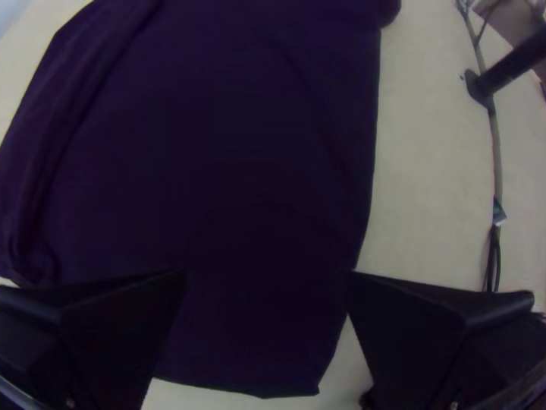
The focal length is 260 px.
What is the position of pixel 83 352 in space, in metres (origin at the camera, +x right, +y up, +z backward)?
(-0.042, -0.033, -0.040)

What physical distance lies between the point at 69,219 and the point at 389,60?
314mm

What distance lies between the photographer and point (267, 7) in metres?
0.191

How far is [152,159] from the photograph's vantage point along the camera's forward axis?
16.6 centimetres

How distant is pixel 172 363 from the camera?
0.500ft

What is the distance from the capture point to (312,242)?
0.173m

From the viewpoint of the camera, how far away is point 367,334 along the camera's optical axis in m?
0.084

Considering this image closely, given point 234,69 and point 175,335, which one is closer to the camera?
point 175,335

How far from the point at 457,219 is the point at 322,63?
179 mm

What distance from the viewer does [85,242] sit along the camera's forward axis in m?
0.153

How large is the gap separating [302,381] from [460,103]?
30.6 centimetres

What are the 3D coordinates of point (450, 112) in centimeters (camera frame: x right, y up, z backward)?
(18.3, 9.5, -21.1)

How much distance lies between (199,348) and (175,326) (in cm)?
2.3

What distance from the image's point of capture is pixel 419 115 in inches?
8.05

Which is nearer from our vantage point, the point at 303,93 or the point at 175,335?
the point at 175,335

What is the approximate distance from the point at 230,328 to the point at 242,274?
0.128 feet

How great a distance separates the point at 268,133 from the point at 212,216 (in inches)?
2.69

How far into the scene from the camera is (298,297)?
0.167m

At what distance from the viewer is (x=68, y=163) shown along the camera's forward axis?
156mm

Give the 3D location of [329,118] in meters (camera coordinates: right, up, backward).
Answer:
(0.042, 0.064, -0.182)

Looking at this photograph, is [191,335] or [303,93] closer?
[191,335]
